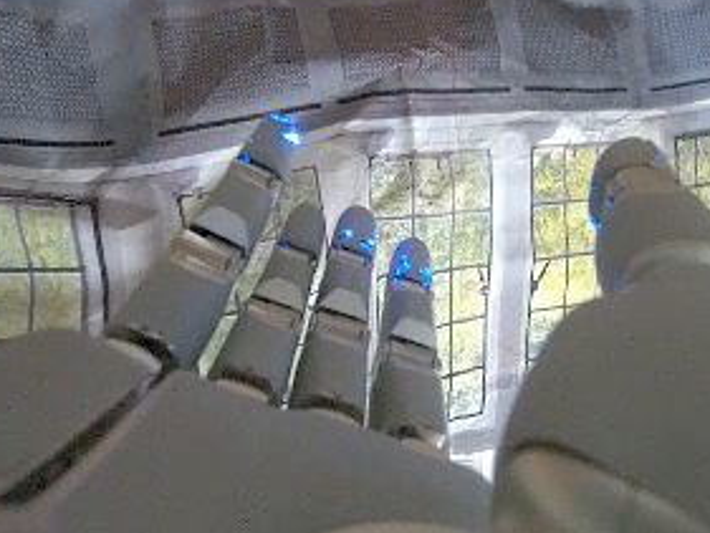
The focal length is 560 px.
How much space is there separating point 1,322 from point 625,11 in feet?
2.770

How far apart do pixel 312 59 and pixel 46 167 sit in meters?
0.317

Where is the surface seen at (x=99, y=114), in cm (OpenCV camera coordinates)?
(-28.9, -15.9, 65.9)

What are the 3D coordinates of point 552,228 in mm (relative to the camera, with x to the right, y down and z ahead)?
(270, -47, 752)

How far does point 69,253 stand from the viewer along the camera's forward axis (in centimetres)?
63.8

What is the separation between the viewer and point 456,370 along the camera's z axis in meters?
0.758

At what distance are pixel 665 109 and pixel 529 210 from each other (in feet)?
0.818

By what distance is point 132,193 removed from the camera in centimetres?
66.2

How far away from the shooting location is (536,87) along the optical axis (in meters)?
0.720

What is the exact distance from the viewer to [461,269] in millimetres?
724

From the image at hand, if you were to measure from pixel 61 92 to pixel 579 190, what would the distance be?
0.650 meters

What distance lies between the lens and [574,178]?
29.51 inches

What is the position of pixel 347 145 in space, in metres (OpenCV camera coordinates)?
(-0.007, -0.131, 0.664)

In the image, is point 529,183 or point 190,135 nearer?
point 190,135

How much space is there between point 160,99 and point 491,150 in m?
0.402

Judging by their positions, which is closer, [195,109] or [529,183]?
[195,109]

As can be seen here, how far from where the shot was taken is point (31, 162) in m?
0.639

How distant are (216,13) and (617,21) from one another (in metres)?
0.526

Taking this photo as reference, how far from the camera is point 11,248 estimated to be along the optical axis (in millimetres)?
625

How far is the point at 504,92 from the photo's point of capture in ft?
2.326
